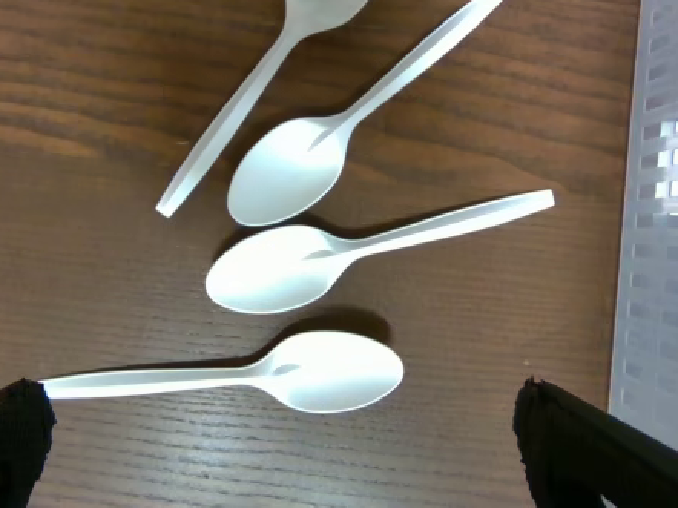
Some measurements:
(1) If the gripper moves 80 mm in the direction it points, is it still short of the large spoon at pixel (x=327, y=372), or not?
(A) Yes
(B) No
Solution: (A)
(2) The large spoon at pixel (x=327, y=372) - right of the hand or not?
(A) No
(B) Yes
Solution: (B)
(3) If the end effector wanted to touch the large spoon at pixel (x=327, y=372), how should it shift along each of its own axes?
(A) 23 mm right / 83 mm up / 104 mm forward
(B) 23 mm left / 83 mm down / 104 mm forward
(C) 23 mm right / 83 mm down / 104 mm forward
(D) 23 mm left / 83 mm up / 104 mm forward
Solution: (C)
